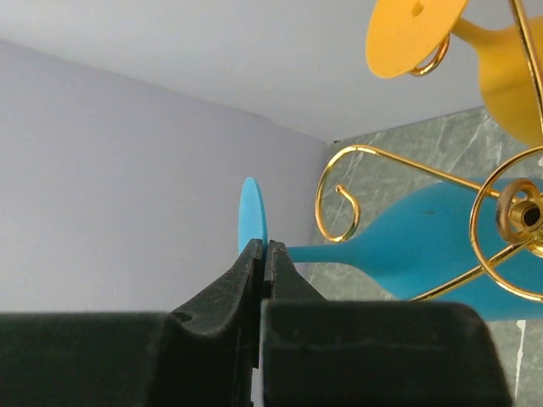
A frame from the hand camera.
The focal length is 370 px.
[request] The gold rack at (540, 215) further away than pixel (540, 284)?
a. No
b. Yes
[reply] a.
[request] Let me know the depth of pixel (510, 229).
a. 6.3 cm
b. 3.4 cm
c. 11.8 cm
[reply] c.
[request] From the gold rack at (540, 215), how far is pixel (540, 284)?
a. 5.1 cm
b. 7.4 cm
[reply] a.
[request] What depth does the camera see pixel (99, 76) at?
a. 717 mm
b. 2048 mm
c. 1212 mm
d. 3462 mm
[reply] a.
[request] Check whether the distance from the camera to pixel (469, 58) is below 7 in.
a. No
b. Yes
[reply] a.
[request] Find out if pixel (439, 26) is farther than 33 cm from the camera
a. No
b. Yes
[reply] a.
